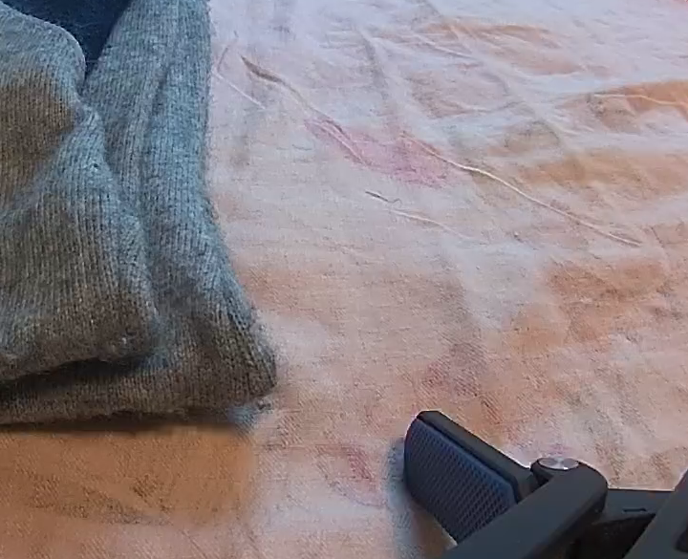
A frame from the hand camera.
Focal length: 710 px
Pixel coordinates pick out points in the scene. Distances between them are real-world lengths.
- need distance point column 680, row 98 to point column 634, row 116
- 4.4cm.
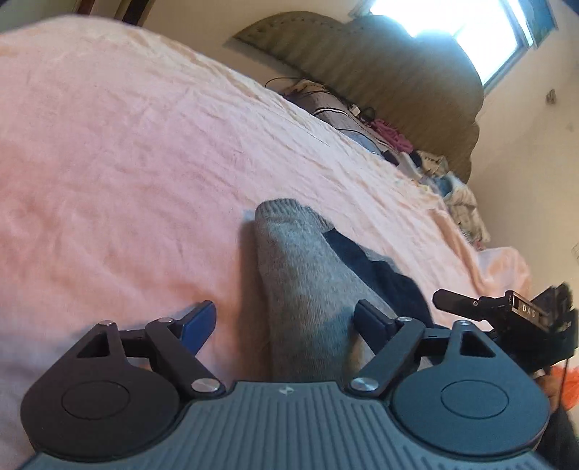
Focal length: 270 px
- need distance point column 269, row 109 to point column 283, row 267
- 35.0cm.
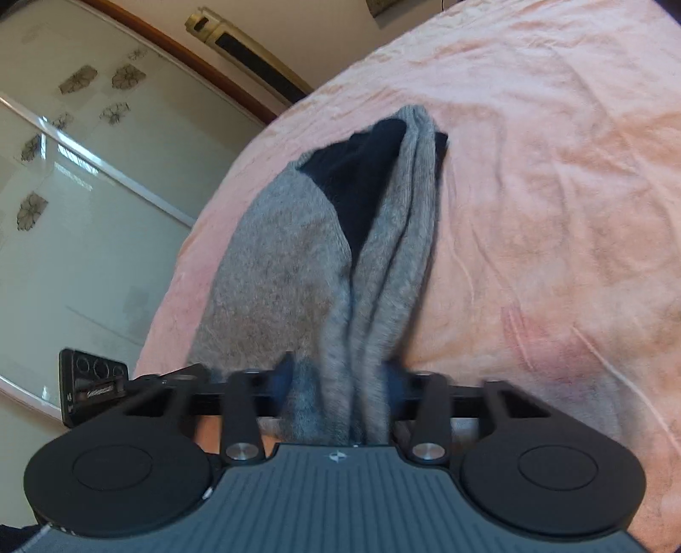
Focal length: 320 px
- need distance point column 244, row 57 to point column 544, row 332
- 130.6cm.
